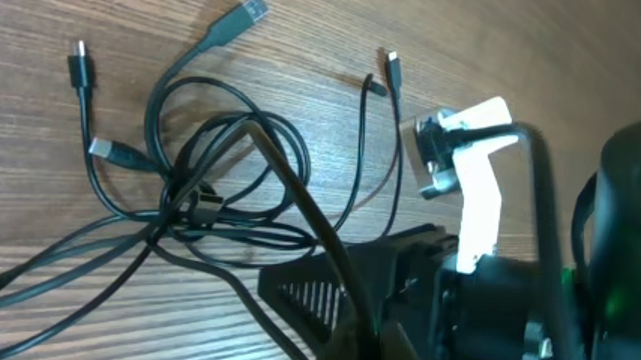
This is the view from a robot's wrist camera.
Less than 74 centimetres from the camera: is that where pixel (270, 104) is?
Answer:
yes
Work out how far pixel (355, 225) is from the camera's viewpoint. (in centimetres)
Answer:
~40.6 centimetres
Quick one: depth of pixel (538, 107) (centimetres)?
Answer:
~56.3 centimetres
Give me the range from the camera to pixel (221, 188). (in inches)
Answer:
~12.7 inches
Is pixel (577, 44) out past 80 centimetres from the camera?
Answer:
no
